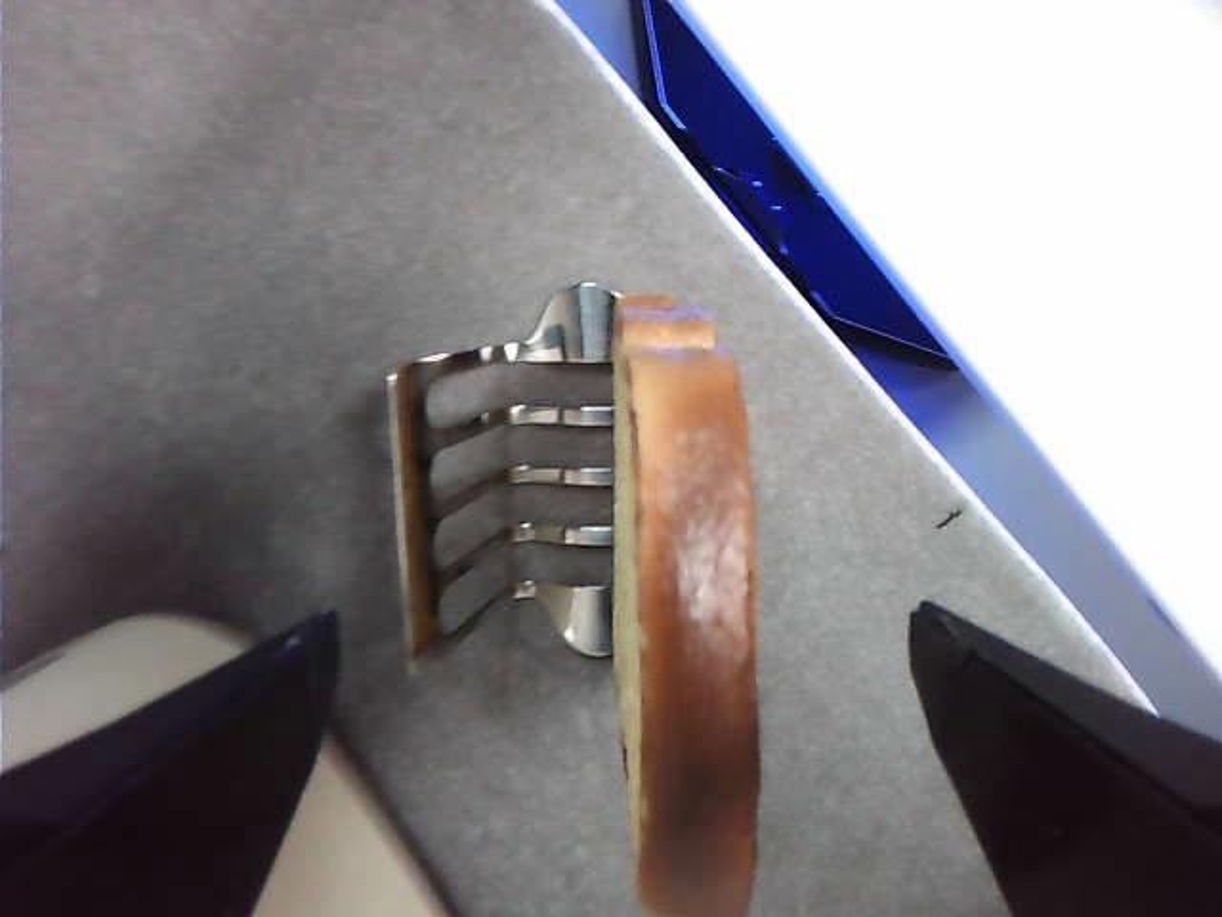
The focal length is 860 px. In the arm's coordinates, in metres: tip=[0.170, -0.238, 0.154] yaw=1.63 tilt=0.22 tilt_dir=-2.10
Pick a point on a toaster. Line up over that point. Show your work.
Toaster: pixel (115, 669)
Going straight down, the gripper lands at: (631, 668)
Error right in the image ≈ -0.159 m
Error up in the image ≈ -0.054 m
Image right, in the arm's axes = (cos(yaw), sin(yaw)) = (cos(1.63), sin(1.63)) = (-0.059, 0.998)
Image up, in the arm's axes = (-sin(yaw), cos(yaw)) = (-0.998, -0.059)
Move = error right · image right + error up · image up = -0.159 · (-0.059, 0.998) + (-0.054) · (-0.998, -0.059) = (0.063, -0.155) m
New position = tip + move = (0.170, -0.238) + (0.063, -0.155) = (0.233, -0.393) m
Length of the move = √(0.063² + (-0.155)²) = 0.167 m
Lined up before moving (within 0.02 m)? 0.167 ≥ 0.02, so no
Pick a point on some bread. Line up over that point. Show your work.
Bread: pixel (690, 574)
Going straight down, the gripper lands at: (631, 668)
Error right in the image ≈ 0.008 m
Error up in the image ≈ 0.015 m
Image right, in the arm's axes = (cos(yaw), sin(yaw)) = (cos(1.63), sin(1.63)) = (-0.059, 0.998)
Image up, in the arm's axes = (-sin(yaw), cos(yaw)) = (-0.998, -0.059)
Move = error right · image right + error up · image up = 0.008 · (-0.059, 0.998) + 0.015 · (-0.998, -0.059) = (-0.015, 0.007) m
New position = tip + move = (0.170, -0.238) + (-0.015, 0.007) = (0.155, -0.231) m
Length of the move = √((-0.015)² + 0.007²) = 0.017 m
Lined up before moving (within 0.02 m)? 0.017 < 0.02, so yes
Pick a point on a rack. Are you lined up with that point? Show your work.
Rack: pixel (487, 478)
Going straight down, the gripper lands at: (631, 668)
Error right in the image ≈ -0.071 m
Error up in the image ≈ -0.011 m, ignoring height (the point only appears above the landing spot because of the viewpoint)
Image right, in the arm's axes = (cos(yaw), sin(yaw)) = (cos(1.63), sin(1.63)) = (-0.059, 0.998)
Image up, in the arm's axes = (-sin(yaw), cos(yaw)) = (-0.998, -0.059)
Move = error right · image right + error up · image up = -0.071 · (-0.059, 0.998) + (-0.011) · (-0.998, -0.059) = (0.015, -0.070) m
New position = tip + move = (0.170, -0.238) + (0.015, -0.070) = (0.185, -0.308) m
Length of the move = √(0.015² + (-0.070)²) = 0.072 m
Lined up (within 0.02 m)? 0.072 ≥ 0.02, so no
